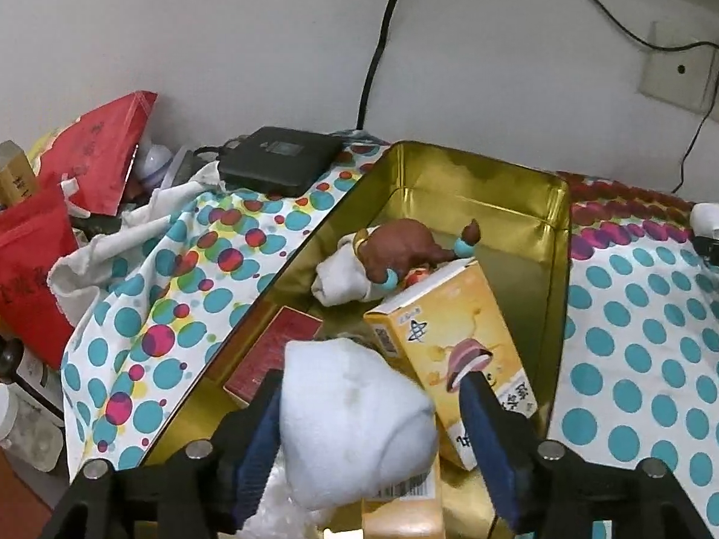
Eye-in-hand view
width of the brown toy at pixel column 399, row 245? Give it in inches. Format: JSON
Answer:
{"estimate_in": 1.7}
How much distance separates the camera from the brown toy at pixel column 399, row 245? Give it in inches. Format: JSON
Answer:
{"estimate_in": 7.9}
